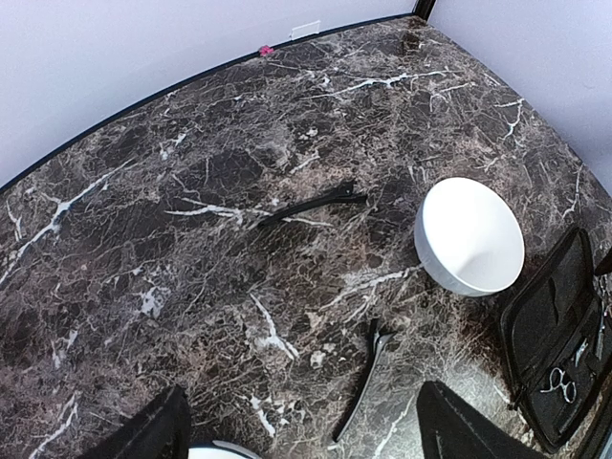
Q1. In standard image coordinates, is the x value of the black case @ (556, 311) greater than half the image width?
A1. Yes

Q2. Which side should I shove the black case @ (556, 311) from, right or left, so it slides out of the frame across the more distant side edge?
A2. Right

